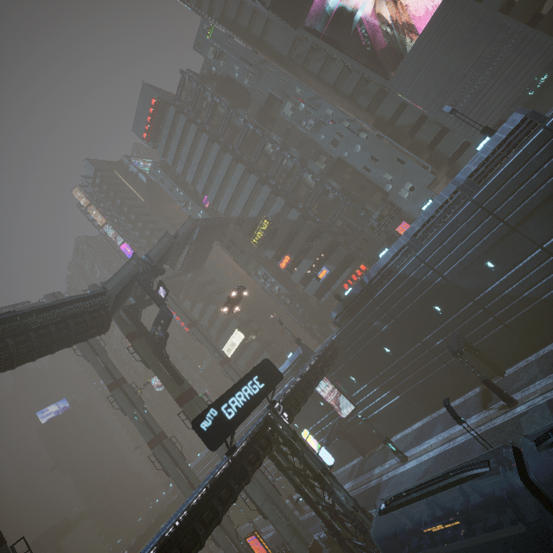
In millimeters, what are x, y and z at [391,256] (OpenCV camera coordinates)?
(11192, -1970, 26828)

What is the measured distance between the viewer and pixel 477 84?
28656mm

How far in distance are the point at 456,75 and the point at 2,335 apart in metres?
47.5

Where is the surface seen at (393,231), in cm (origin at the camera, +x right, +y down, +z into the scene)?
(1583, -613, 3738)

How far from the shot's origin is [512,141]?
2070 centimetres

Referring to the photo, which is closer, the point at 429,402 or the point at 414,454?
the point at 414,454

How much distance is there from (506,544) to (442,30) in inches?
1648

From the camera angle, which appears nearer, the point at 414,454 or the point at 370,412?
the point at 414,454

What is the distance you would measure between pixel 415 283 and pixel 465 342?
6312 millimetres

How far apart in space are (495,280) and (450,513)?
57.8 feet

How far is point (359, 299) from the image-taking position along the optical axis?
29656mm

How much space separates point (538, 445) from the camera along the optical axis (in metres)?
9.84

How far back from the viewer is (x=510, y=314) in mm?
22594

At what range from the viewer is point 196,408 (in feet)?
95.2

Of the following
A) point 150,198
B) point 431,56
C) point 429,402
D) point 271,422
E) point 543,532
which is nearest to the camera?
point 543,532

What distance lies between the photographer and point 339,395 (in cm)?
3216

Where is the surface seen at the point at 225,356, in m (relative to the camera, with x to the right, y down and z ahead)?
(-8.86, 14.01, 48.47)

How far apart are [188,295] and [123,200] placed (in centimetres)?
2905

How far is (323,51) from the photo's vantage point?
37625 millimetres

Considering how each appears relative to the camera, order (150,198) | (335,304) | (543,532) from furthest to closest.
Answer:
1. (150,198)
2. (335,304)
3. (543,532)

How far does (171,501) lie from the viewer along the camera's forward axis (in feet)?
189

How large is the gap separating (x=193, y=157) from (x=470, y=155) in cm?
4181
